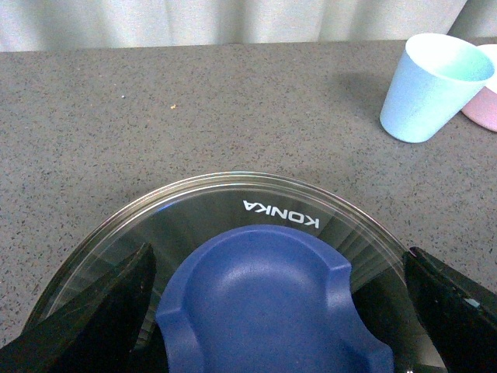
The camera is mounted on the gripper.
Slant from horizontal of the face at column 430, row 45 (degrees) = 60
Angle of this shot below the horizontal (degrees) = 52
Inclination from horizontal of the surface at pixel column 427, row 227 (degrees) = 0
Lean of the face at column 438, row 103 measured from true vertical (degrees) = 9
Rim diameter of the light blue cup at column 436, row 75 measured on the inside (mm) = 68
